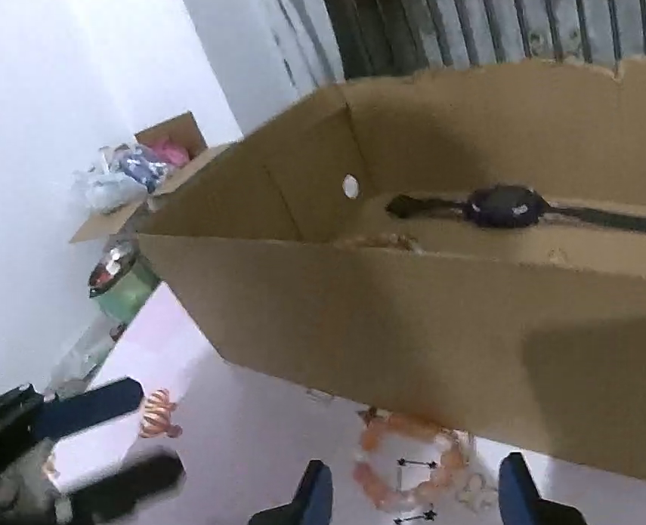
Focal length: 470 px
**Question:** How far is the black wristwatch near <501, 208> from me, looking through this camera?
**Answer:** From the viewpoint of this photo, the black wristwatch near <501, 208> is 31.4 cm away.

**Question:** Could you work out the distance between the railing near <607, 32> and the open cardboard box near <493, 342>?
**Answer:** The railing near <607, 32> and the open cardboard box near <493, 342> sit about 225.3 cm from each other.

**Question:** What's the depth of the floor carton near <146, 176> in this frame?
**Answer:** Seen from the camera, the floor carton near <146, 176> lies at a depth of 132.6 cm.

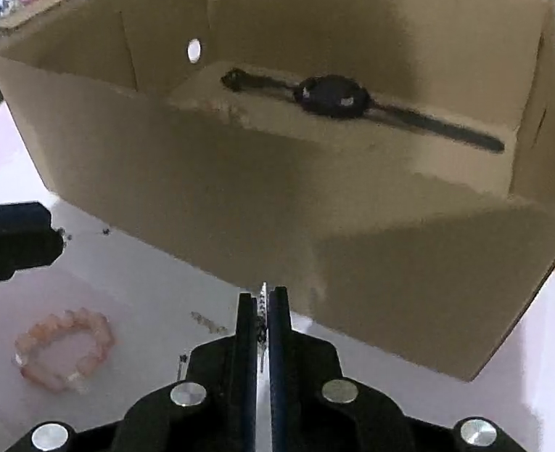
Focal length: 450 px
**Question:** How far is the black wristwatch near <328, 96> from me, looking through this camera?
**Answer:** From the viewpoint of this photo, the black wristwatch near <328, 96> is 32.6 cm away.

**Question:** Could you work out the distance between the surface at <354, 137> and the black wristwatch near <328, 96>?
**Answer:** The surface at <354, 137> and the black wristwatch near <328, 96> sit about 4.1 cm from each other.

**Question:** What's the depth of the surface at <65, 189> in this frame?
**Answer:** Seen from the camera, the surface at <65, 189> lies at a depth of 26.7 cm.

